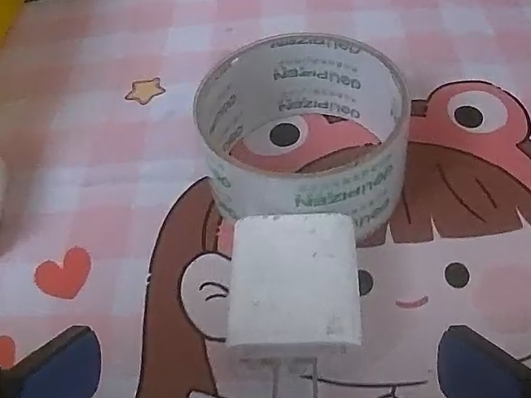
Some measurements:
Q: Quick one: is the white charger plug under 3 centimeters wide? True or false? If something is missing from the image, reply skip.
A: false
